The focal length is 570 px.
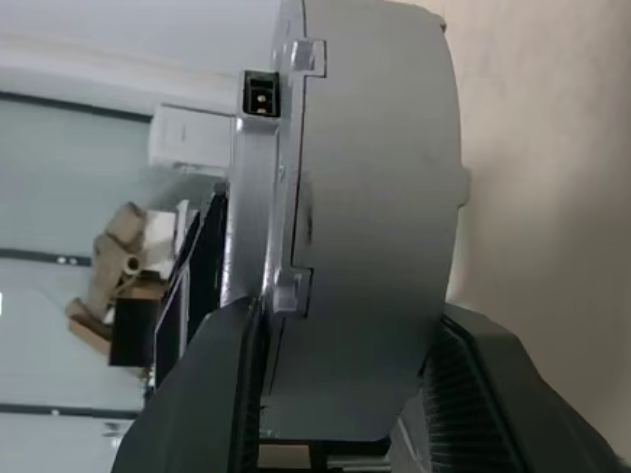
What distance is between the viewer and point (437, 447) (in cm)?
8.4

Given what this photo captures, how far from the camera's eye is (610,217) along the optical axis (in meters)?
0.173

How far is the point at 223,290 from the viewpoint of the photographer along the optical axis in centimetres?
9.6

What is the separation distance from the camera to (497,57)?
24.6cm

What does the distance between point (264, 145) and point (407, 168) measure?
0.025 meters

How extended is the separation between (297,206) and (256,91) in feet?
0.095

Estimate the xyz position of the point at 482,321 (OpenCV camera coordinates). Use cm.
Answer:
(2.4, 1.3, 8.5)

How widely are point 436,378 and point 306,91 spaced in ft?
0.155

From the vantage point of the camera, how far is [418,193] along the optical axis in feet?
0.277

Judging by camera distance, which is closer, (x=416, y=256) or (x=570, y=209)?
(x=416, y=256)

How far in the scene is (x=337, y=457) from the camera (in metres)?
0.147

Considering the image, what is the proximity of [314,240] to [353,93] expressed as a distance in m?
0.024

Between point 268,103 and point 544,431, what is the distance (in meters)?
0.064

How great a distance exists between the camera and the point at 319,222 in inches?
3.21

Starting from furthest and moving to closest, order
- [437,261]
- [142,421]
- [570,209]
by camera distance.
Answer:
[570,209], [437,261], [142,421]

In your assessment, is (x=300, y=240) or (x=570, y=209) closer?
(x=300, y=240)

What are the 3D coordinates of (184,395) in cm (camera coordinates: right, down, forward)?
(-1.5, 1.9, 6.6)

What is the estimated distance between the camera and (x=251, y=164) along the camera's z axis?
96mm

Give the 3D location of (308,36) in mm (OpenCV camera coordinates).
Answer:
(-1, -32, 92)

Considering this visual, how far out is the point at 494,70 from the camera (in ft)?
0.810

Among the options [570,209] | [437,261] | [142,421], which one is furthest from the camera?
[570,209]

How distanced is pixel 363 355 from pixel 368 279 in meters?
0.013

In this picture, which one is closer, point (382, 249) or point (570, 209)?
point (382, 249)
